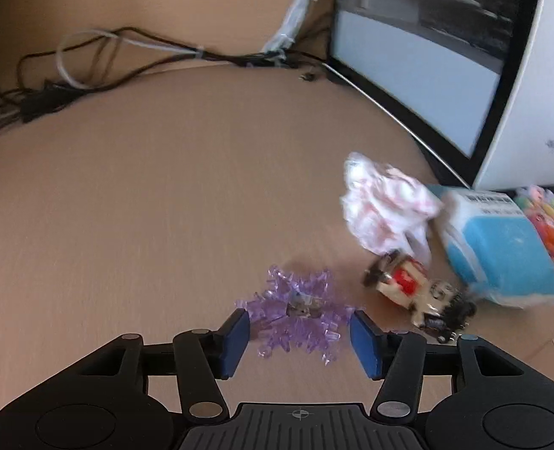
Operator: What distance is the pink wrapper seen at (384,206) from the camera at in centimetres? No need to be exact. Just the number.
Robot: 18
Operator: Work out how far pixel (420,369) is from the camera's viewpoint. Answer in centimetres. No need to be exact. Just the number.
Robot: 7
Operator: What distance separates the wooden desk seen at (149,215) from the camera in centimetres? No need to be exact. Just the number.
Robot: 23
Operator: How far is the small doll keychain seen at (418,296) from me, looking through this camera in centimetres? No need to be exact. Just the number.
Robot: 16
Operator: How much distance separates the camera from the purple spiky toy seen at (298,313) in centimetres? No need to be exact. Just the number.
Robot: 16
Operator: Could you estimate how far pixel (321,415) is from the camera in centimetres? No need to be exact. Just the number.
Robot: 6
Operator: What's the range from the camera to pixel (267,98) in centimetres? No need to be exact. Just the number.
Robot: 39
